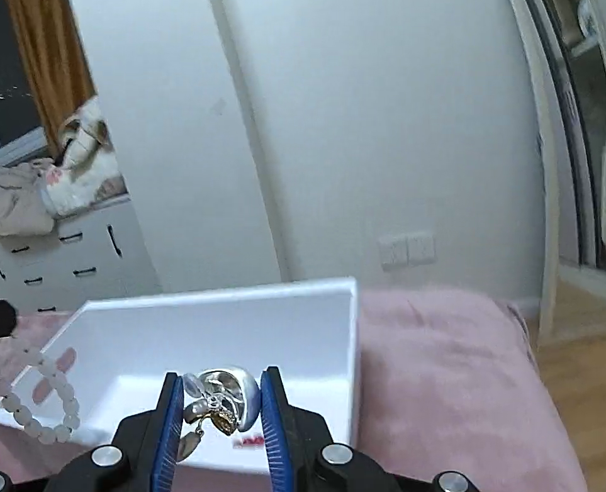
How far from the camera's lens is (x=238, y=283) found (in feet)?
3.651

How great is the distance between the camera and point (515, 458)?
0.694 ft

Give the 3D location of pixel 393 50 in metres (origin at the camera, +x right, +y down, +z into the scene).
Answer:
(0.273, -0.541, 0.958)

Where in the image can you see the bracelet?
(41, 400)

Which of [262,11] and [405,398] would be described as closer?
[405,398]

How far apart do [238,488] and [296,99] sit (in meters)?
0.998

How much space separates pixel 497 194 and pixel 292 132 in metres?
0.649

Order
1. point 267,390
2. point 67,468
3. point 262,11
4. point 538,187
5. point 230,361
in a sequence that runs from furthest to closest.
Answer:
1. point 538,187
2. point 262,11
3. point 230,361
4. point 267,390
5. point 67,468

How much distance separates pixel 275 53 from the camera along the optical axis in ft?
3.196

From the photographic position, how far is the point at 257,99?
1.026 meters

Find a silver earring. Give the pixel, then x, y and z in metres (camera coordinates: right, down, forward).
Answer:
(226, 400), at (-0.022, 0.046, 0.108)

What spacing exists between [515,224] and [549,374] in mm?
473

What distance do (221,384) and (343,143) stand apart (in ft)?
3.368

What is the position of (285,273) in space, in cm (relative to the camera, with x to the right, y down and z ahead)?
(-5.2, 8.1, 114.7)

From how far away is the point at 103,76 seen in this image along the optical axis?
0.883m

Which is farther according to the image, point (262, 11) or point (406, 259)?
point (406, 259)

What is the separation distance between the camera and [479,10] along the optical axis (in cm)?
87.9

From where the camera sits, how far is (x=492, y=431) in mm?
241

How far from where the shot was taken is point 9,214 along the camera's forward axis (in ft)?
4.455
